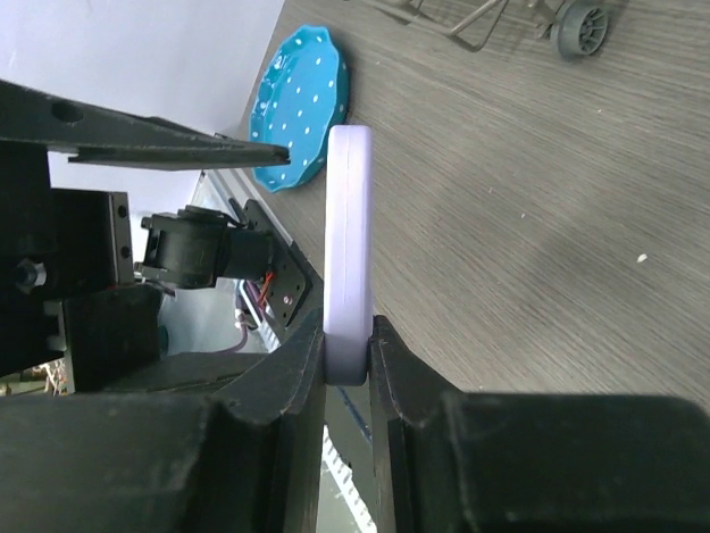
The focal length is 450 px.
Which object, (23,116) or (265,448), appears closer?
(265,448)

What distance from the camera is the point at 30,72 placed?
22.75 inches

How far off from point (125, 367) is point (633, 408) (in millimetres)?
217

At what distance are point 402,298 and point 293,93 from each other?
313 millimetres

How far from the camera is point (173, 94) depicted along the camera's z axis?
0.68 m

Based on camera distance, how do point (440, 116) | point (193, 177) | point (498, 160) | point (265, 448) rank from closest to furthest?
point (265, 448), point (498, 160), point (440, 116), point (193, 177)

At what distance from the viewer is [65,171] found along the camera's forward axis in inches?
26.26

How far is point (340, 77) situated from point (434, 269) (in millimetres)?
233

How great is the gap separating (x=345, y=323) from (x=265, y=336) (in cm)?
46.0

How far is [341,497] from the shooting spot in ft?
1.36

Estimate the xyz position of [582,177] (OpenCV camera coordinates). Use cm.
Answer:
(14.2, -5.6, 27.7)

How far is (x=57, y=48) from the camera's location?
57.8 centimetres

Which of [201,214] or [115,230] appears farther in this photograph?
[201,214]

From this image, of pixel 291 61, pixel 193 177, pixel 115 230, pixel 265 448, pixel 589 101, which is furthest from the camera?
pixel 193 177

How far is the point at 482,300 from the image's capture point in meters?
0.32

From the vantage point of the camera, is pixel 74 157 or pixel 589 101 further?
pixel 589 101

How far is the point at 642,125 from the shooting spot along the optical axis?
25.3 cm

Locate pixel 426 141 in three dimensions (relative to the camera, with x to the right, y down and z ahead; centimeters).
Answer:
(6.1, -10.7, 38.2)

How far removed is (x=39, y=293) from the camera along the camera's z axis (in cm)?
18.2

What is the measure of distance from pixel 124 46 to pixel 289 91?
25.6cm

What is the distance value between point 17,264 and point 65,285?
0.02m

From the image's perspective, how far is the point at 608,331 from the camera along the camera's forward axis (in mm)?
255

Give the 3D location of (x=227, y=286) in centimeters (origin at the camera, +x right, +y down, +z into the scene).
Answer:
(-18.8, 3.0, 65.9)
